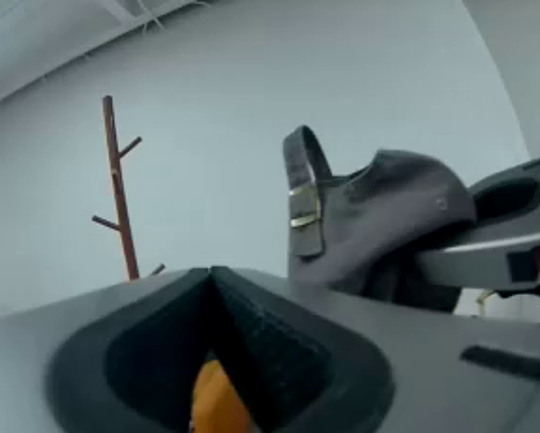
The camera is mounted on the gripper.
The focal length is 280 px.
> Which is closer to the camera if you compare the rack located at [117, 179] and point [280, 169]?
the rack located at [117, 179]
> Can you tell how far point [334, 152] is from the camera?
around 1.59 m
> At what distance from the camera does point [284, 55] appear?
around 1.56 m
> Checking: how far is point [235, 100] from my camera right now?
around 1.63 m
